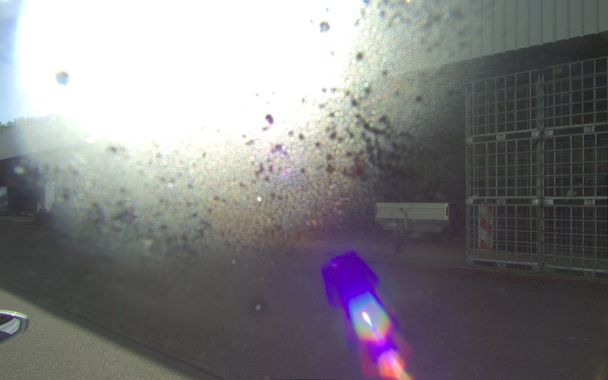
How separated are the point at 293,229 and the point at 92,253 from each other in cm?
521

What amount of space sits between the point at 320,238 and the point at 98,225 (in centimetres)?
1039

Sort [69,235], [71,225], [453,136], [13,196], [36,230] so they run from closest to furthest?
[69,235] < [36,230] < [71,225] < [453,136] < [13,196]

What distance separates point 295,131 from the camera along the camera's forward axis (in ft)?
56.9

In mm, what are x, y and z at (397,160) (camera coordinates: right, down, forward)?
(6283, -2324, 21043)

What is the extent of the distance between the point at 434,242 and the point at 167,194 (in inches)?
729

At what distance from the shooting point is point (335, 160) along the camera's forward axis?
2351 cm

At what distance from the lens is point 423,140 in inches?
680

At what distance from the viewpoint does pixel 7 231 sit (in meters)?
13.4

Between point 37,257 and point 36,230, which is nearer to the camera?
point 37,257

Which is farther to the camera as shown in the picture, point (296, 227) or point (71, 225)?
point (71, 225)

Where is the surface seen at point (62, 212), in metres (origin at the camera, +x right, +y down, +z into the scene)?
(-11.25, 0.75, 14.44)

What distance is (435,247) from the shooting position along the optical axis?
27.3ft

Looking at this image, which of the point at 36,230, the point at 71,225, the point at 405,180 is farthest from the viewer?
the point at 405,180

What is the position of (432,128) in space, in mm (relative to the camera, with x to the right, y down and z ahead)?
(6460, -3278, 15725)

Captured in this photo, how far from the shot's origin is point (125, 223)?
11.3 metres

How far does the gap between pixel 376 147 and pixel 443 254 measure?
13.3 metres

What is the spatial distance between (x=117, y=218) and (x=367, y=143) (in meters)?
13.9

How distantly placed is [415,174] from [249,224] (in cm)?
1364

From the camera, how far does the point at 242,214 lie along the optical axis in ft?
36.4

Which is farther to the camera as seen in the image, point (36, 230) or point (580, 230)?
point (36, 230)

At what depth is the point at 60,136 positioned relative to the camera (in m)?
16.0

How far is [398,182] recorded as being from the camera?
19.9 metres
